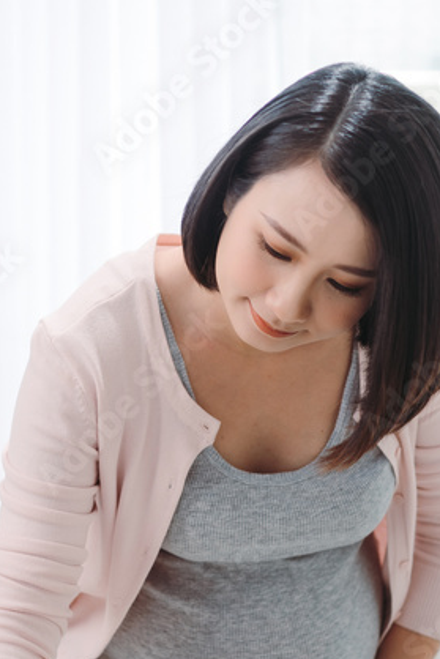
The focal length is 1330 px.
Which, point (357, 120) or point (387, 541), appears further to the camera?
point (387, 541)

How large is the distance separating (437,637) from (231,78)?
1.00 meters

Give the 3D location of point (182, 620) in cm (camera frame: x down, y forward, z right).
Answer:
(28, 128, -4)

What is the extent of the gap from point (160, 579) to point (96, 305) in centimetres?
28

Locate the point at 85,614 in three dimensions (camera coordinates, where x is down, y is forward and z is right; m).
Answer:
(0.29, 1.32, -0.13)

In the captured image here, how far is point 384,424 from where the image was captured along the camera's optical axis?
123cm

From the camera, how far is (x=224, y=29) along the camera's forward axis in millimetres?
2084

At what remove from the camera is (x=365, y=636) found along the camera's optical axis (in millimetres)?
1381

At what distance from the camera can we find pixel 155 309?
1234 millimetres

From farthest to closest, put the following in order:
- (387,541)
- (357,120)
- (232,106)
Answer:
1. (232,106)
2. (387,541)
3. (357,120)

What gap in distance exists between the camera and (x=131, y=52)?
7.02ft

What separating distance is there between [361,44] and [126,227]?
477mm

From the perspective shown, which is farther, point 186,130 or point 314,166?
point 186,130

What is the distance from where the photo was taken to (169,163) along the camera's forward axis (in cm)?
212

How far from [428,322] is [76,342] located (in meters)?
0.31

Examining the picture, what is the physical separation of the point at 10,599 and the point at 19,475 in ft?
0.36

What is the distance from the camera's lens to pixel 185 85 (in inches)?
82.8

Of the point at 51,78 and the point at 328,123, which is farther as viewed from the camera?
the point at 51,78

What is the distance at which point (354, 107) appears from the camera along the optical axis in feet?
3.53

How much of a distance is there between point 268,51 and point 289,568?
1041 mm

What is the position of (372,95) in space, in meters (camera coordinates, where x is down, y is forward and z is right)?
(-0.19, 1.09, 0.12)

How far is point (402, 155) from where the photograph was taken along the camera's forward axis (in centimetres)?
106

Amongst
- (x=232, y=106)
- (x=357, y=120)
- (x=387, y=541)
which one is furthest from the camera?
(x=232, y=106)
